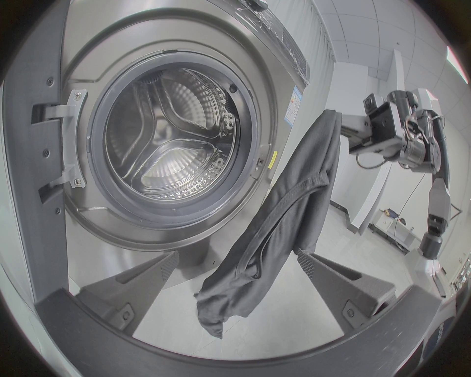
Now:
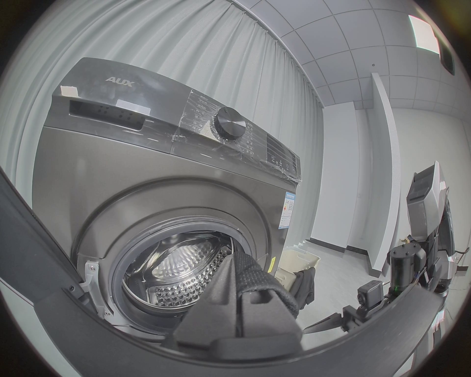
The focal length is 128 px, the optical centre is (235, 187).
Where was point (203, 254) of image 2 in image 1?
[197, 162]
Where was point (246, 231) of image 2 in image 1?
[255, 100]
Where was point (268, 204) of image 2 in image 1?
[278, 83]
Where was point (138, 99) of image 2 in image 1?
out of view
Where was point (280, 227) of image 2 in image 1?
[286, 118]
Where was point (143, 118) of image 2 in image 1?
out of view
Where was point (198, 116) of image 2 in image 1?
out of view
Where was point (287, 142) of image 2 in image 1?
hidden
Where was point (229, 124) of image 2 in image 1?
out of view
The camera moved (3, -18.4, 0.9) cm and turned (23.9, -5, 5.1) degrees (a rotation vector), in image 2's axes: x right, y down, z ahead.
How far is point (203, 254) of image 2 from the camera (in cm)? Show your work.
Same point in image 1: (197, 162)
Lens distortion: too large to triangulate
Depth ≈ 55.5 cm
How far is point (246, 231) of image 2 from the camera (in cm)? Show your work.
Same point in image 1: (255, 100)
Lens distortion: too large to triangulate
Depth ≈ 29.1 cm
